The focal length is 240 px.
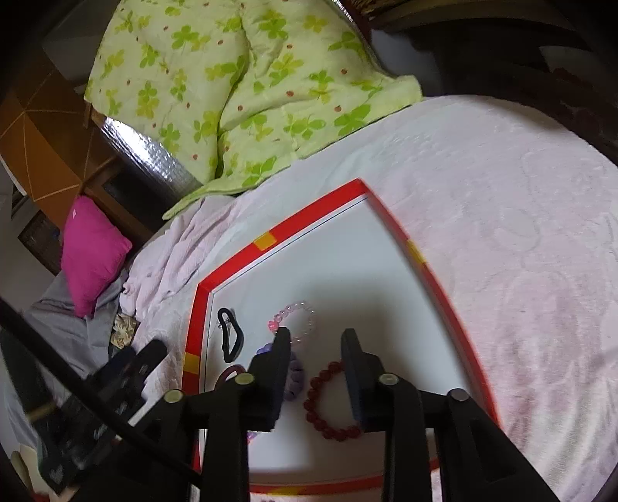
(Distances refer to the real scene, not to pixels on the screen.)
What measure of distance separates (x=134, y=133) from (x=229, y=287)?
0.903 metres

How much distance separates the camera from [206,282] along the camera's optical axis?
31.7cm

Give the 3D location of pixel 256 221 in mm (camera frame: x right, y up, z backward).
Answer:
(-102, 90, -412)

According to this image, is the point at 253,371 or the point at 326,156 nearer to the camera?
the point at 253,371

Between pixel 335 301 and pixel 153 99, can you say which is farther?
pixel 153 99

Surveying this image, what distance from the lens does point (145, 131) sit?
1.950ft

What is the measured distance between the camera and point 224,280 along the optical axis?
0.319 m

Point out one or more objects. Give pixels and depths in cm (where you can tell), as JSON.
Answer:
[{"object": "black cord", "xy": [229, 334]}, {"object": "green leaf-print quilt", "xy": [240, 89], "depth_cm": 55.0}, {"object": "magenta pillow", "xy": [90, 251]}, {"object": "red bead bracelet", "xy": [328, 402]}, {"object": "purple bracelet", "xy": [295, 380]}]

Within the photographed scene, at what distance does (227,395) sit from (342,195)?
0.784 ft

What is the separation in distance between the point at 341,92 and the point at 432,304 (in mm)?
607

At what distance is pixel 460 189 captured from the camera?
20.6 centimetres

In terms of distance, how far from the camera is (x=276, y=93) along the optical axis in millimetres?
518

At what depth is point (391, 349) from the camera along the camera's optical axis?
0.514 ft

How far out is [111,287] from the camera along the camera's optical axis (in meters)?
0.594

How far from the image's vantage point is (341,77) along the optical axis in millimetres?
494

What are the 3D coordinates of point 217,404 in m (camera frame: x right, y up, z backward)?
(-0.031, -0.042, -0.063)

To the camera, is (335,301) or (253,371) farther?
(335,301)

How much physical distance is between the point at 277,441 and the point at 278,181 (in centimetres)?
45.6
